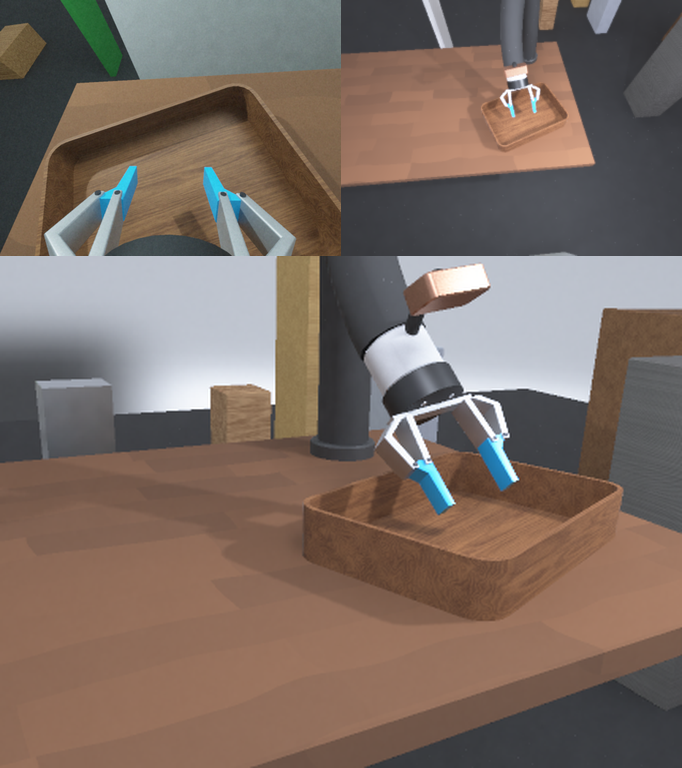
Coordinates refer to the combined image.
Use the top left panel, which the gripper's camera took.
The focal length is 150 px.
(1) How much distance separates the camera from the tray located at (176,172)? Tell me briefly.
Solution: About 8.4 inches from the camera.
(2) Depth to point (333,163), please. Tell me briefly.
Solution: Approximately 7.6 inches.
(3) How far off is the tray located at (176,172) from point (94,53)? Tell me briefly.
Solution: Looks like 76.2 inches.
